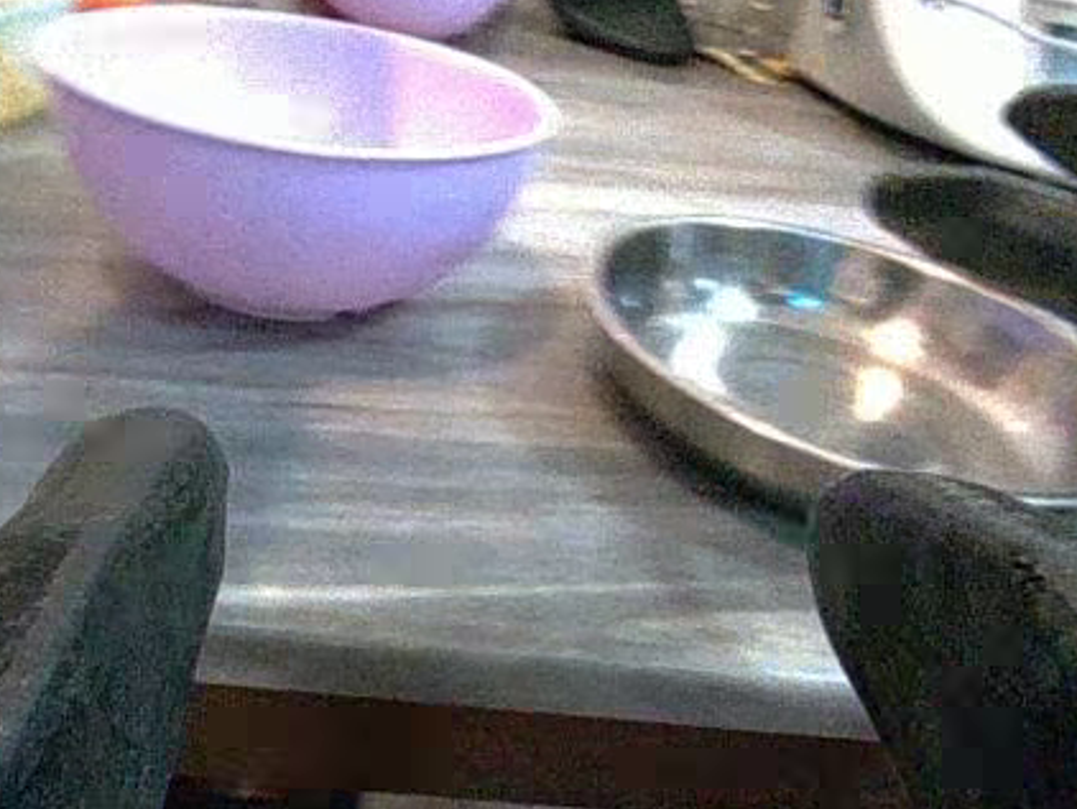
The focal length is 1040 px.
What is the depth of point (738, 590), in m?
0.229
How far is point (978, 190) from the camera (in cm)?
26.3
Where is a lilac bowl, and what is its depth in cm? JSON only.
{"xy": [307, 167], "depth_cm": 24.3}
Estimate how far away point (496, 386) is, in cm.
28.6
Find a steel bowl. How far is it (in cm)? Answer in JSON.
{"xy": [800, 356], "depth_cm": 32.0}
